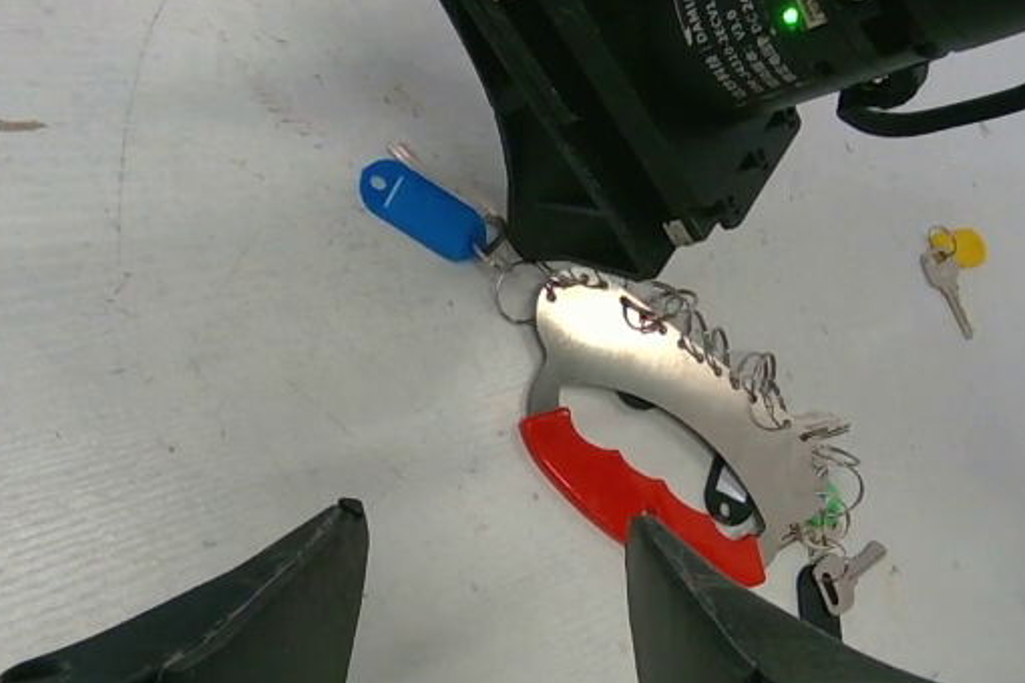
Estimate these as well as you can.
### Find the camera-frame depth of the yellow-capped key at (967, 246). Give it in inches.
17.7 in

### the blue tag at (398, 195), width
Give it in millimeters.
19 mm

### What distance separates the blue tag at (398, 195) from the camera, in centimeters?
27.4 cm

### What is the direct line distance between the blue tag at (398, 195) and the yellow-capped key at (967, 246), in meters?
0.349 m

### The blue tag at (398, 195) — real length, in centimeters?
4.9 cm

